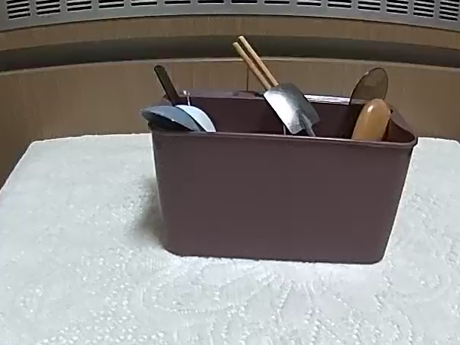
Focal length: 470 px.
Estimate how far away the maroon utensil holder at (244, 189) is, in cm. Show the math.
Real span ≈ 17.7 cm
Edges: (156, 171), (404, 183)
Span in pixels = √((404 - 156)² + (183 - 171)²) = 248 px
Distance from the camera = focal length × real span / span in pixels = 470 × 17.7 / 248 = 33.5 cm
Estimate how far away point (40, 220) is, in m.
0.403
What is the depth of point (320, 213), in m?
0.328
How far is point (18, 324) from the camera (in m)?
0.294
